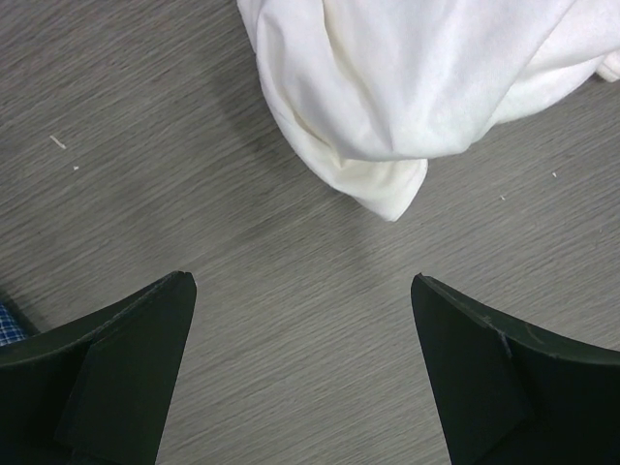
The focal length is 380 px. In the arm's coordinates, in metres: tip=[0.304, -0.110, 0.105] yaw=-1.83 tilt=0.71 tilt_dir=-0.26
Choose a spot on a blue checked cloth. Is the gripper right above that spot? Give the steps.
Blue checked cloth: pixel (12, 333)
Spot straight below the gripper: (304, 238)
Error right in the image ≈ -0.181 m
Error up in the image ≈ -0.056 m
Image right, in the arm's axes = (cos(yaw), sin(yaw)) = (cos(-1.83), sin(-1.83)) = (-0.256, -0.967)
Image up, in the arm's axes = (-sin(yaw), cos(yaw)) = (0.967, -0.256)
Move = error right · image right + error up · image up = -0.181 · (-0.256, -0.967) + (-0.056) · (0.967, -0.256) = (-0.008, 0.189) m
New position = tip + move = (0.304, -0.110) + (-0.008, 0.189) = (0.296, 0.079) m
Distance to move = √((-0.008)² + 0.189²) = 0.189 m
Lined up (within 0.02 m)? 0.189 ≥ 0.02, so no
